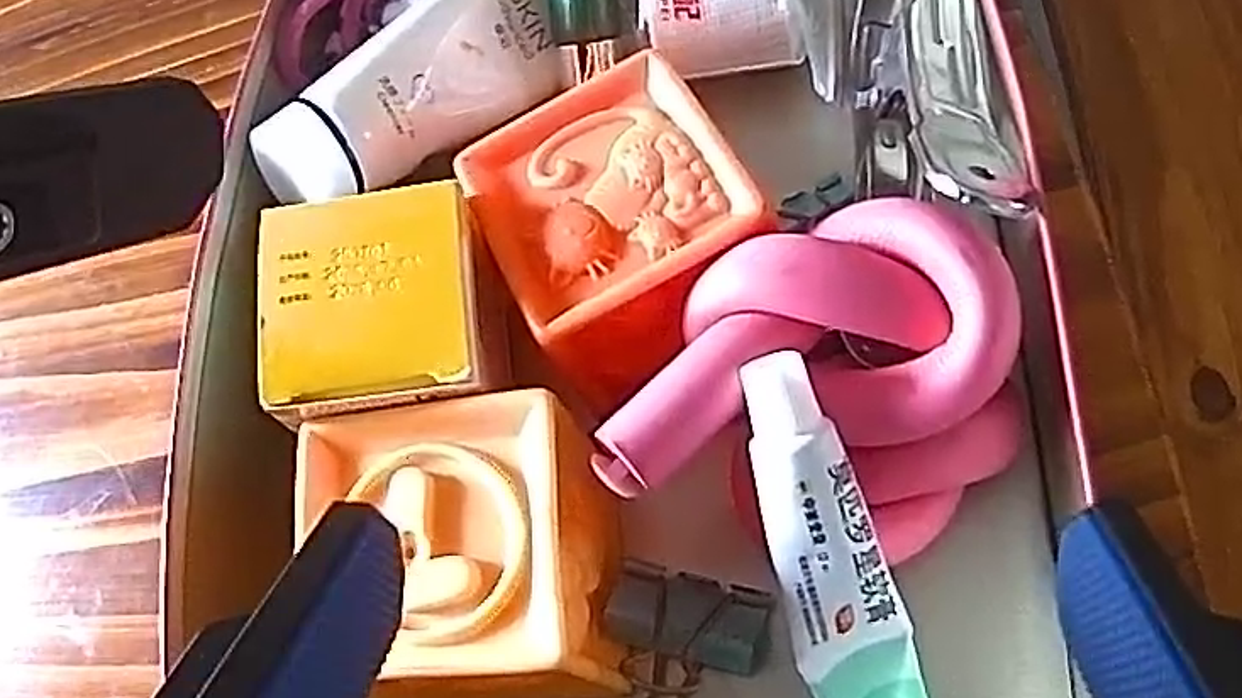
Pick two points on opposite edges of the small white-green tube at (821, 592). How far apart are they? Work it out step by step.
Actual size ~ 2.0 cm
Opposite edges: (785, 606), (888, 567)
Apparent size = sqrt((888 - 785)**2 + (606 - 567)**2) = 110 px
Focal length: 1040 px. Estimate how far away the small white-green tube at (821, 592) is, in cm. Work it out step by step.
Depth = focal length * actual size / apparent size = 1040 * 2.0 / 110 = 18.9 cm
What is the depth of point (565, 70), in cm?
24.8
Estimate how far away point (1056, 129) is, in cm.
25.9
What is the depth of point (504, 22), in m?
0.241
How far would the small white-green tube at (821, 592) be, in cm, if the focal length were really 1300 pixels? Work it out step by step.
Depth = focal length * actual size / apparent size = 1300 * 2.0 / 110 = 23.6 cm
